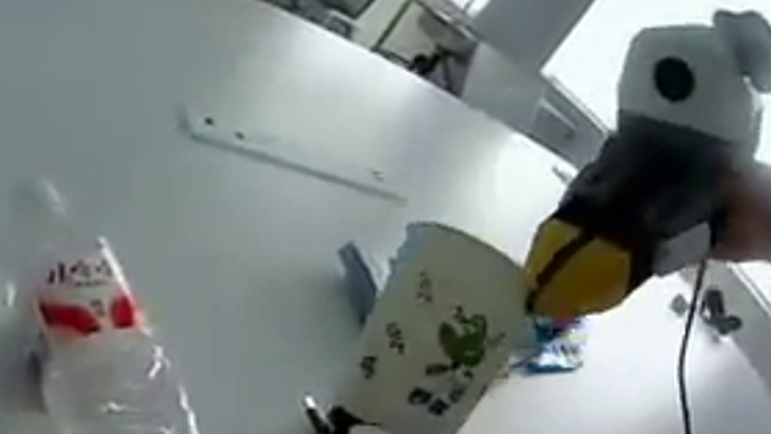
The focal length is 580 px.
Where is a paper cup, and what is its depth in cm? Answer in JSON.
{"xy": [443, 330], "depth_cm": 21.5}
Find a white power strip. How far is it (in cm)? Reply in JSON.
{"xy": [211, 128], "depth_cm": 54.8}
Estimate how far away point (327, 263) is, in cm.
47.9
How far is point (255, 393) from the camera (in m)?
0.329
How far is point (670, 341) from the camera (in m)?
0.981
